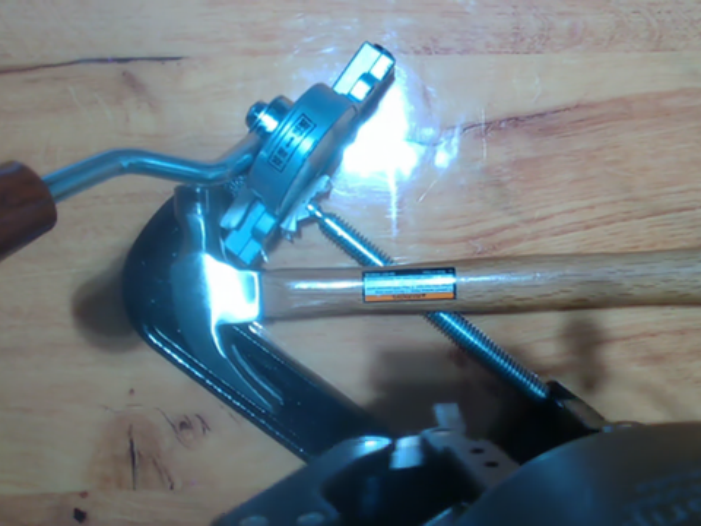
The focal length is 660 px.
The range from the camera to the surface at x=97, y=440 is 17 inches.
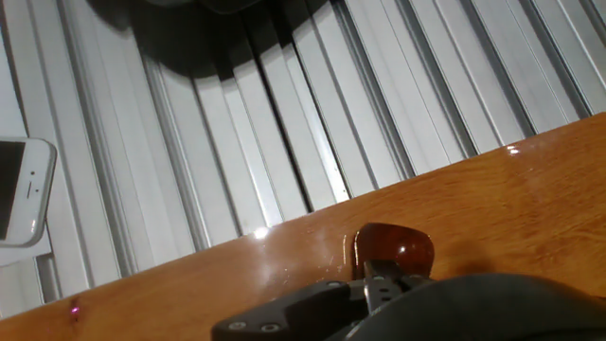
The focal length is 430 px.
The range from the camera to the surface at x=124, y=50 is 11 inches.
